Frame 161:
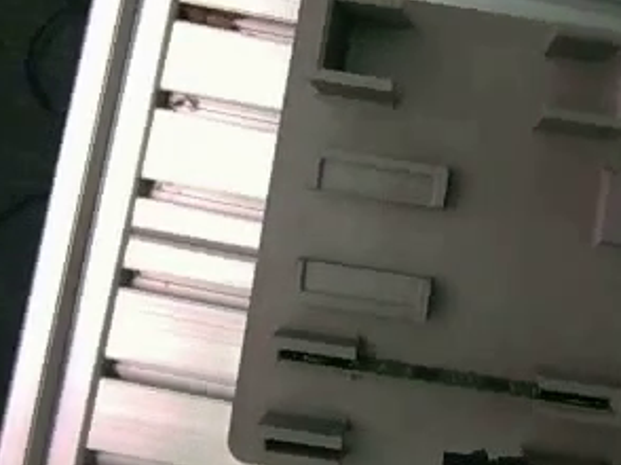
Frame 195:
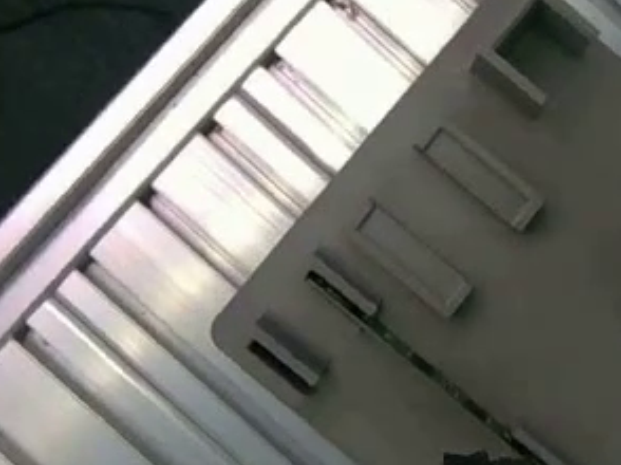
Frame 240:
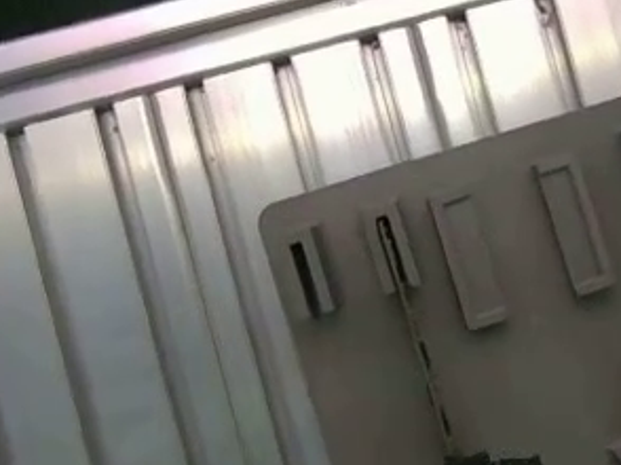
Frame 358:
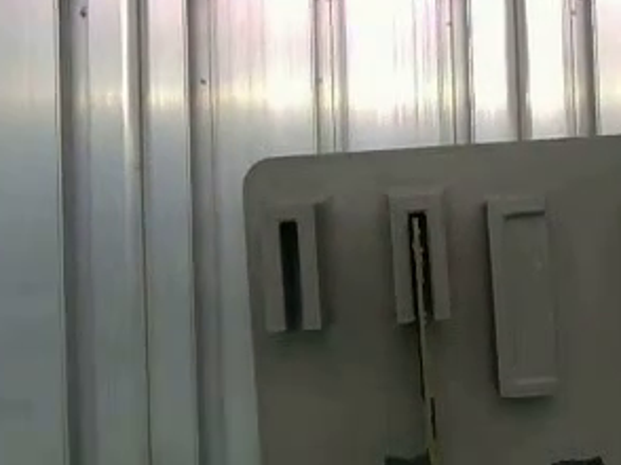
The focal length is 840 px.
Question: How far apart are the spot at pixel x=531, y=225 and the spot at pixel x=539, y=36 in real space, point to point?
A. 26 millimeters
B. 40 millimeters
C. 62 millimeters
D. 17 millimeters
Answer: C

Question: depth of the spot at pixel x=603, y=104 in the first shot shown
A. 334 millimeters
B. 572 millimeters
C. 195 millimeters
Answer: A

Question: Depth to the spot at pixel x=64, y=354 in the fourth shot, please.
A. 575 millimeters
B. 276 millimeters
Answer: B

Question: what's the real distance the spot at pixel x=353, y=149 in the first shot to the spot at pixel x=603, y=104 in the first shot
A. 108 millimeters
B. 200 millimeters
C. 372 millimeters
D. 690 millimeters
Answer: A

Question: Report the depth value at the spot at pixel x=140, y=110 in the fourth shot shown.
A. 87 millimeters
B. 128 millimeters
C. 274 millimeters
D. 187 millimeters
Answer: C

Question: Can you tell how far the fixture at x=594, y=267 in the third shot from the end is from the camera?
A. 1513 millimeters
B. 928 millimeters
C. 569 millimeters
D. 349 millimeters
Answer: D

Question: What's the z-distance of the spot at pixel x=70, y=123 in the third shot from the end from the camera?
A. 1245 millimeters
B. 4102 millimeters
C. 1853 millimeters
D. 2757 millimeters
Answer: A

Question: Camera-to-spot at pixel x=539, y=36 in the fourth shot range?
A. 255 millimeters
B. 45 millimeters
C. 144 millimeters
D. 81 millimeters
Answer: A

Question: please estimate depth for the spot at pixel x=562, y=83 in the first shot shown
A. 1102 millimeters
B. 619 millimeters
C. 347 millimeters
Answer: C

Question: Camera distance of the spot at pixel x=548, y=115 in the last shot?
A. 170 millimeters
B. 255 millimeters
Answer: B

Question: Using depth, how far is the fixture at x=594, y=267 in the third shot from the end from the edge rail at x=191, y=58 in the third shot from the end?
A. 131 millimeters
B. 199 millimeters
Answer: B

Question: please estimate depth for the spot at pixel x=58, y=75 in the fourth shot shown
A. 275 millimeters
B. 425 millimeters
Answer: A

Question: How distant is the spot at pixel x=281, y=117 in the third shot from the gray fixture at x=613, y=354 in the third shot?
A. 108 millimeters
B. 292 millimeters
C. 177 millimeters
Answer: C

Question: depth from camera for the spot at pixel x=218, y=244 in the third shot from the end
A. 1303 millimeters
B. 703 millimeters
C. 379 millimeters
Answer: C

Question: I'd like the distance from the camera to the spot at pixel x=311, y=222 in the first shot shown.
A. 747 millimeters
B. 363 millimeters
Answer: B

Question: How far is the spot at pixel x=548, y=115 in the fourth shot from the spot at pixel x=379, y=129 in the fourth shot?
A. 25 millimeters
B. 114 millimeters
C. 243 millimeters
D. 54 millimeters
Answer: D

